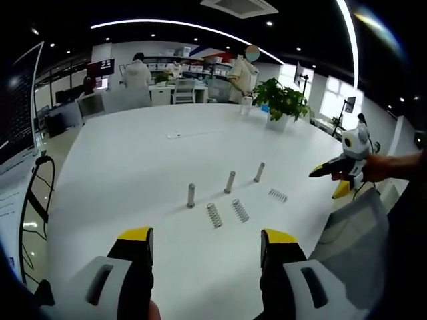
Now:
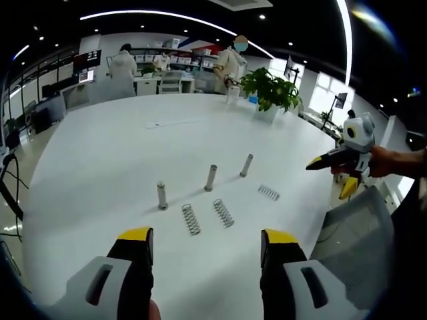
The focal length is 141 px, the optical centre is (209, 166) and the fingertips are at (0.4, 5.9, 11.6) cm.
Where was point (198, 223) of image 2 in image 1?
[220, 218]
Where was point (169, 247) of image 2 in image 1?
[194, 240]
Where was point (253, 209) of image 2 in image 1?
[264, 209]
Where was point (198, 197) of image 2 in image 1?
[219, 198]
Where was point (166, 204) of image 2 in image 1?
[193, 203]
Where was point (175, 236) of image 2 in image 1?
[200, 230]
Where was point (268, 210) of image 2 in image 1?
[277, 210]
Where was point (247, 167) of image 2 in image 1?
[260, 174]
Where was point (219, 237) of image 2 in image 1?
[237, 230]
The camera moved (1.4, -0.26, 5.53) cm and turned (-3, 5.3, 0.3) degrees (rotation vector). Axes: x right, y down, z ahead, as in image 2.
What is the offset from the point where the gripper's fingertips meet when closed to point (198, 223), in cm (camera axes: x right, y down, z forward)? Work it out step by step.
Same point in image 1: (220, 218)
Lens distortion: small
Corrected for the turn = (220, 218) rotated by (3, -5.3, -0.3) degrees = (207, 210)
Parallax in y = 210 − 223 = -13 px
Pixels from centre = 210 − 166 = 44 px
Depth = (focal length × move down − pixels from centre × move ahead) / parallax = (141 × (-0.26) − 44 × 5.53) / (-13) = (-36.66 − 243.32) / (-13) = -279.98 / (-13) = 21.5 cm
Right of the camera ≈ -1.9 cm
Down from the camera ≈ 9.2 cm
Offset = (right, down, depth) − fingertips = (-1.9, 9.2, 21.5) − (0.4, 5.9, 11.6) = (-2.3, 3.3, 9.9) cm
Between the fingers? no
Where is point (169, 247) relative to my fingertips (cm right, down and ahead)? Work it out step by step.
Same point in image 1: (194, 240)
Lens distortion: too large to triangulate
Depth ≈ 17.5 cm
Right of the camera ≈ -5.8 cm
Down from the camera ≈ 11.7 cm
Offset = (right, down, depth) − fingertips = (-5.8, 11.7, 17.5) − (0.4, 5.9, 11.6) = (-6.2, 5.8, 5.9) cm
Between the fingers? no
